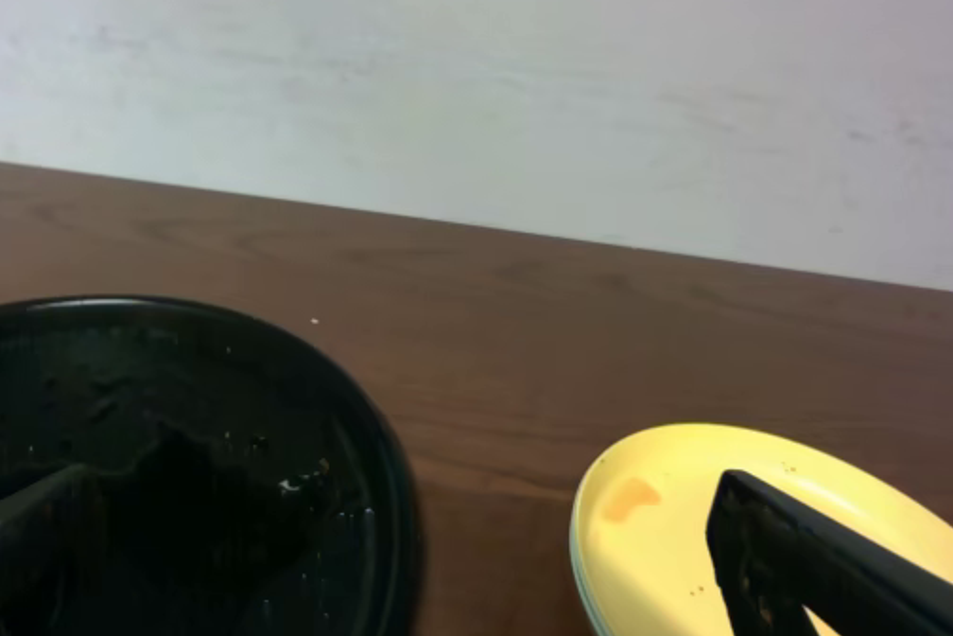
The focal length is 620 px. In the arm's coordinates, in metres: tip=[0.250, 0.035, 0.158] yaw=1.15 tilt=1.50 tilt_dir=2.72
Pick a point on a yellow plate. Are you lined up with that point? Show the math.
Yellow plate: pixel (691, 527)
Where the gripper would land if lowered vertically: below the image
Gap right in the image ≈ 0.145 m
Gap up in the image ≈ 0.139 m
Image right, in the arm's axes = (cos(yaw), sin(yaw)) = (cos(1.15), sin(1.15)) = (0.408, 0.913)
Image up, in the arm's axes = (-sin(yaw), cos(yaw)) = (-0.913, 0.408)
Move = gap right × image right + gap up × image up = 0.145 × (0.408, 0.913) + 0.139 × (-0.913, 0.408) = (-0.068, 0.189) m
Target = tip + move = (0.250, 0.035) + (-0.068, 0.189) = (0.182, 0.224) m
Distance to move = √((-0.068)² + 0.189²) = 0.201 m
Lined up (within 0.02 m)? 0.201 ≥ 0.02, so no
